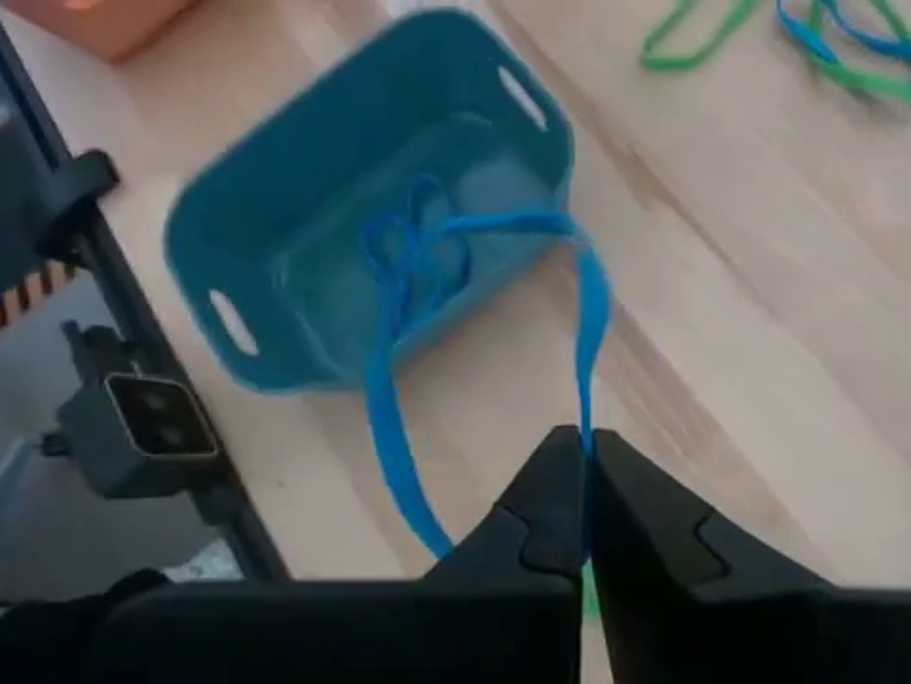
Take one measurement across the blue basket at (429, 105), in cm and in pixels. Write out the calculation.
Actual span ≈ 15.7 cm
Edge pixels: (209, 339), (524, 65)
Apparent span = √((524 - 209)² + (339 - 65)²) = 417 px
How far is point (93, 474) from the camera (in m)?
0.235
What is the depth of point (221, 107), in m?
0.324
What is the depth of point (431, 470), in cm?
26.3
